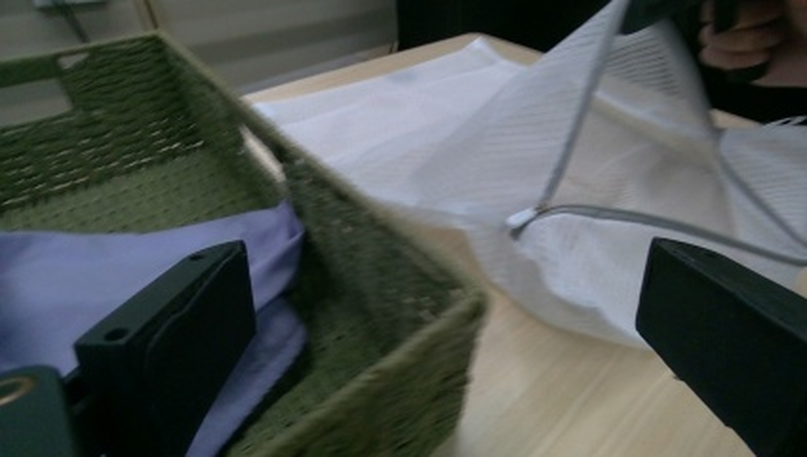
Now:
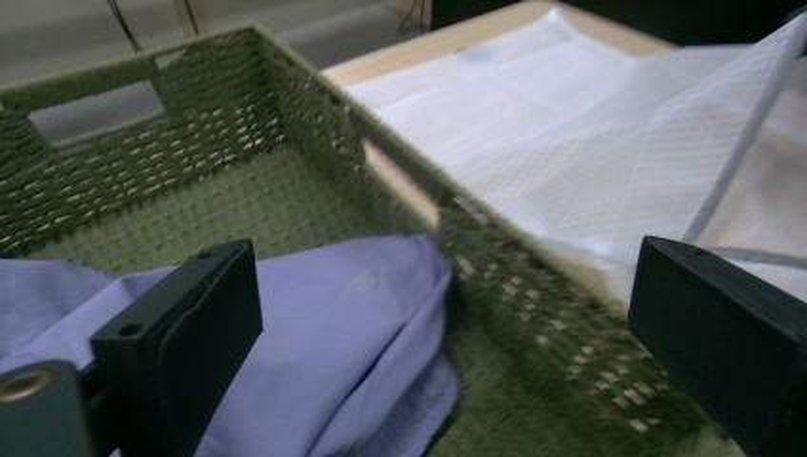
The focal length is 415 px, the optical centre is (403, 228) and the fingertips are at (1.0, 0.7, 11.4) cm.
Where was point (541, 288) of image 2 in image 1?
[365, 233]
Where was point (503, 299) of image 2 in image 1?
[342, 250]
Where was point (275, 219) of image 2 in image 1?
[175, 210]
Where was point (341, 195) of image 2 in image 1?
[244, 190]
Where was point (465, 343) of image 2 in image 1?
[330, 311]
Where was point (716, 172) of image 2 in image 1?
[562, 135]
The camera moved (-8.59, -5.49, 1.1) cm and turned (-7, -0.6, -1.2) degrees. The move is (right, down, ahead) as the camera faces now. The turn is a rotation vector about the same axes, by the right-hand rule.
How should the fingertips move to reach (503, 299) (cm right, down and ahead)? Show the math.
In image 1: (342, 250)
Lens distortion: small
With the camera's turn undone = (342, 250) rotated by (7, 0.6, 1.2) degrees = (346, 198)
Disparity in x = 346 - 503 = -157 px
Pixels from centre = 346 - 403 = -57 px
Depth = (focal length * move right - pixels from centre * move ahead) / disparity = (415 * (-8.59) - (-57) * 1.1) / (-157) = (-3564.85 - (-62.7)) / (-157) = -3502.15 / (-157) = 22.3 cm
Right of the camera = (x - centre x) * depth / focal length = (503 - 403) * 22.3 / 415 = 5.4 cm
Down from the camera = (y - centre y) * depth / focal length = (299 - 228) * 22.3 / 415 = 3.8 cm
Offset = (right, down, depth) - fingertips = (5.4, 3.8, 22.3) - (1.0, 0.7, 11.4) = (4.4, 3.1, 10.9) cm
Between the fingers? no
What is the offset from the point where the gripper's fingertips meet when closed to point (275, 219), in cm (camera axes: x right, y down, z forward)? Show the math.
In image 1: (175, 210)
Lens distortion: small
With the camera's turn undone = (175, 210) rotated by (7, 0.6, 1.2) degrees = (179, 154)
Disparity in x = 179 - 275 = -96 px
Pixels from centre = 179 - 403 = -224 px
Depth = (focal length * move right - pixels from centre * move ahead) / disparity = (415 * (-8.59) - (-224) * 1.1) / (-96) = (-3564.85 - (-246.4)) / (-96) = -3318.45 / (-96) = 34.6 cm
Right of the camera ≈ -10.8 cm
Down from the camera ≈ -0.8 cm
Offset = (right, down, depth) - fingertips = (-10.8, -0.8, 34.6) - (1.0, 0.7, 11.4) = (-11.8, -1.5, 23.2) cm
Between the fingers? no
